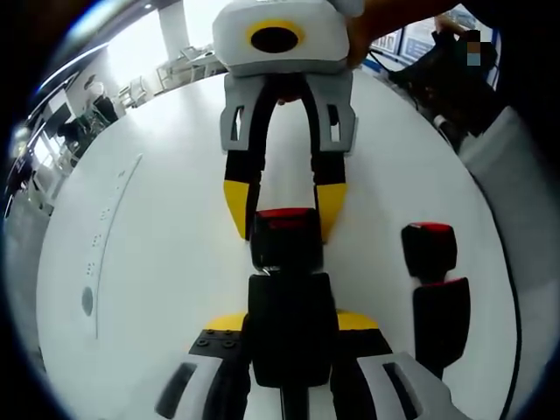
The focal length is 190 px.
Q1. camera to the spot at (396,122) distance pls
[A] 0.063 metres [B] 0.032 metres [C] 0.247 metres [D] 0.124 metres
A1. C

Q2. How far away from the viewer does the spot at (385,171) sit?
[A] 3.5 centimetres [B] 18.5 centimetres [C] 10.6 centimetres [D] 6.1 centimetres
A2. B

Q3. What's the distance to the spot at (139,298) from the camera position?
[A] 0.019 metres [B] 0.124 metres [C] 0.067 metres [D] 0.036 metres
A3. B

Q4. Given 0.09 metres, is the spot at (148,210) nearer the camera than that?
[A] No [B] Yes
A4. A

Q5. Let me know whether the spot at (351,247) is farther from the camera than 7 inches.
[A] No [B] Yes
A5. A

